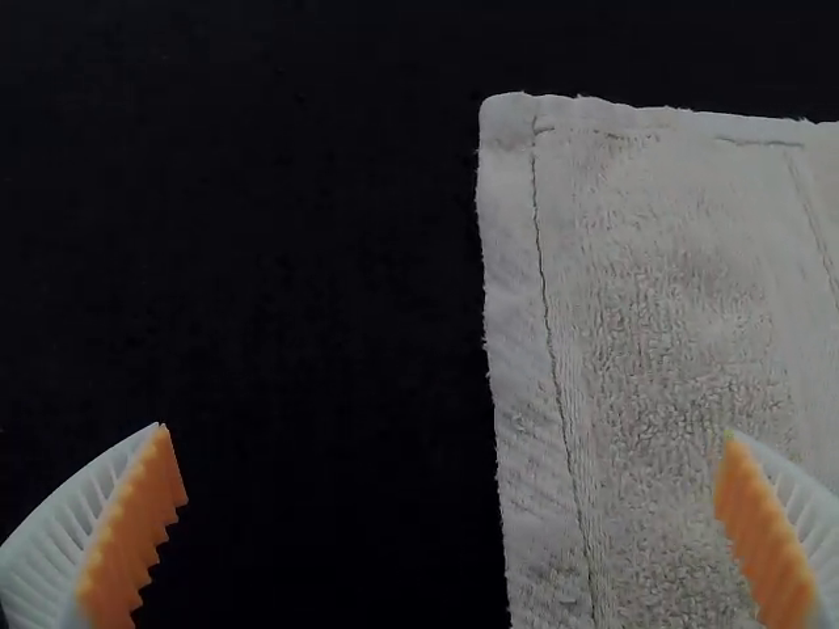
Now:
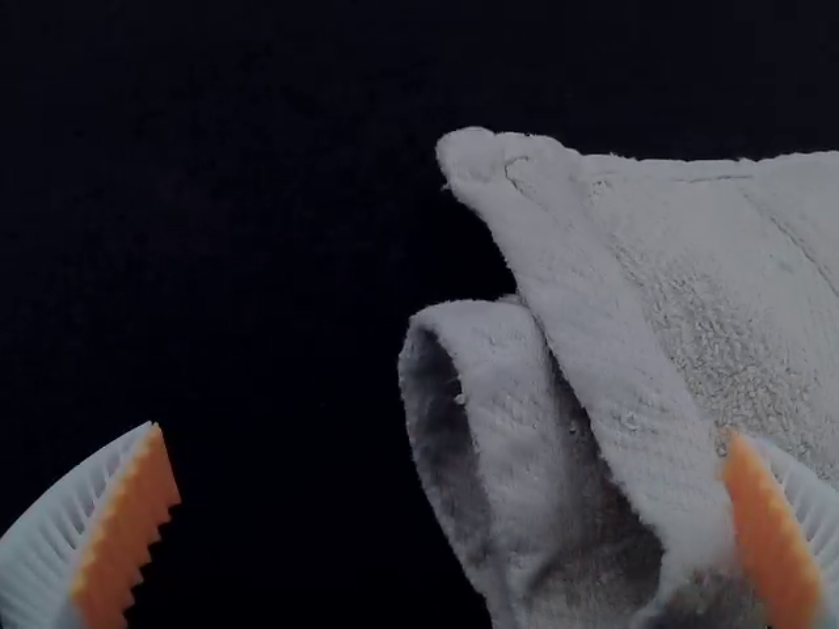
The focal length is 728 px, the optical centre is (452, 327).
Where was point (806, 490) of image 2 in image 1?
moved
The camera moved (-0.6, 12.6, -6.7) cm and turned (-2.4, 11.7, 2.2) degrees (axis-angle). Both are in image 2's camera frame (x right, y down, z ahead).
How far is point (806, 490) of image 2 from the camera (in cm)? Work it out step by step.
Same point in image 1: it moved, so can't triangulate
Estimated depth ≈ 14.2 cm
